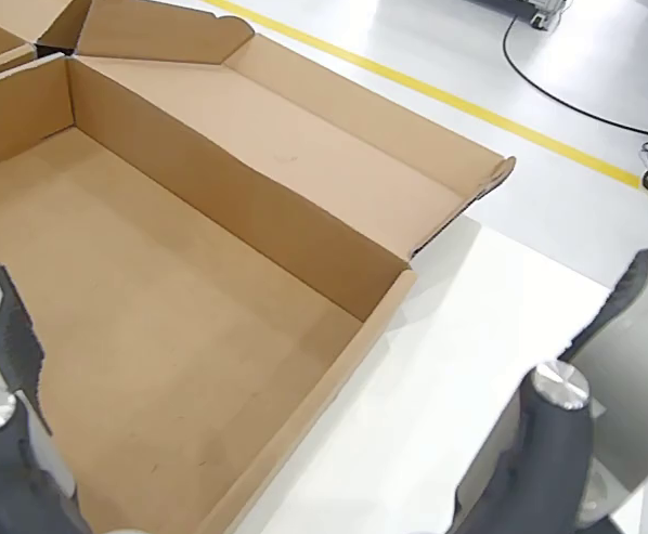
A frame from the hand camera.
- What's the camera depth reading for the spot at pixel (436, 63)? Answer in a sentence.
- Along the camera's viewing axis, the spot at pixel (436, 63) is 209 centimetres out.
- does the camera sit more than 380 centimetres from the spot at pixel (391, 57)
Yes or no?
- no
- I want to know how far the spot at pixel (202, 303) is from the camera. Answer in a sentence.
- The camera is separated from the spot at pixel (202, 303) by 36 centimetres.
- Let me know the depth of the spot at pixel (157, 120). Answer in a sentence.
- By my estimate, the spot at pixel (157, 120) is 39 centimetres from the camera.
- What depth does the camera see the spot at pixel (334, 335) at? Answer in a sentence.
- Measured from the camera, the spot at pixel (334, 335) is 36 centimetres away.
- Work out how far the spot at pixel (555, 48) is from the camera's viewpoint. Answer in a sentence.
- Measured from the camera, the spot at pixel (555, 48) is 244 centimetres away.
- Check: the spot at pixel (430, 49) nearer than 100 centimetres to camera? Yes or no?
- no
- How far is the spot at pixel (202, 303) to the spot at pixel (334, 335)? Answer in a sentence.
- The distance of the spot at pixel (202, 303) from the spot at pixel (334, 335) is about 9 centimetres.
